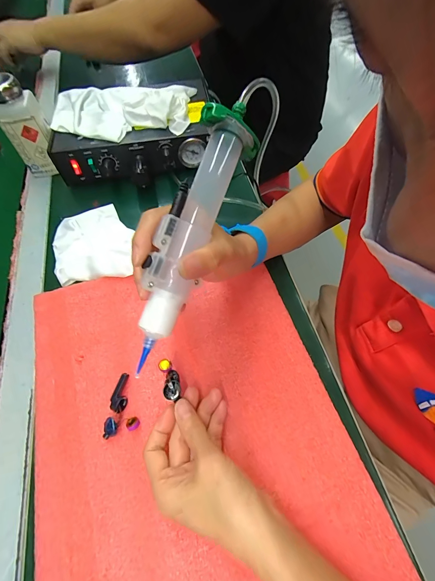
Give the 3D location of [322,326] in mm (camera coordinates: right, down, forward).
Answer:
(153, 53, 432)

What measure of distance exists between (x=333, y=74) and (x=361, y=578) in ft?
3.344

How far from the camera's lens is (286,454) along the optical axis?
0.254 metres

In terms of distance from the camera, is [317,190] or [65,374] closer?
[65,374]

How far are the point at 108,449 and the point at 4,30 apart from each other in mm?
685

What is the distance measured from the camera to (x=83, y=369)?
0.969 feet

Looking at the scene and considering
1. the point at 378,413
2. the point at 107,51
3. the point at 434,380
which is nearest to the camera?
the point at 434,380

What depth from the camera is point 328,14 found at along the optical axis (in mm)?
714

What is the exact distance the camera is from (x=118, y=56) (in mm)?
535

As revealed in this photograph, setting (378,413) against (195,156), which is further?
(195,156)

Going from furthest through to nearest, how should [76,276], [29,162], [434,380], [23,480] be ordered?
[29,162] → [76,276] → [23,480] → [434,380]

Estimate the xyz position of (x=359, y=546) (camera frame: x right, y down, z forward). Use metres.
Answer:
(0.107, 0.193, 0.223)

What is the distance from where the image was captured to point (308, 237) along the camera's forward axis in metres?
0.379

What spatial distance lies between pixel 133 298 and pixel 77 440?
146mm

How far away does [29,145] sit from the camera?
0.409 m

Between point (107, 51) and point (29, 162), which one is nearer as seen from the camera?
point (29, 162)

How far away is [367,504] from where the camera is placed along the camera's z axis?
0.234m

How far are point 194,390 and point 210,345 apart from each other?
57mm

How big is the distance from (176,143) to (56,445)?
38.4 cm

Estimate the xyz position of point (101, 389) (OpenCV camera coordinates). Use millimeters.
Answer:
(-112, 95, 285)

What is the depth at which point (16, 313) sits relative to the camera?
0.340 meters

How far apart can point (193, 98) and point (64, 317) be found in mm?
371

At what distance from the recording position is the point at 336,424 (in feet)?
0.868
